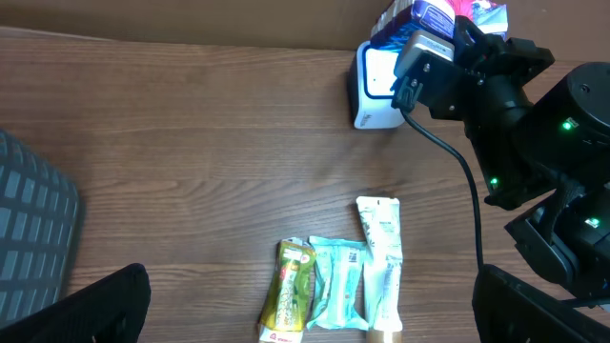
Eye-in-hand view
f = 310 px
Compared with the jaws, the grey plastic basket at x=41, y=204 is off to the left.
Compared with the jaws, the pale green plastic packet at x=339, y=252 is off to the right.
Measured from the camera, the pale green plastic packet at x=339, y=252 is 445mm away.
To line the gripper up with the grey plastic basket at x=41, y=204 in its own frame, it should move 288mm to the left and 105mm down.
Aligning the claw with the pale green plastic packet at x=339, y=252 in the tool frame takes 48mm to the right and 227mm down.
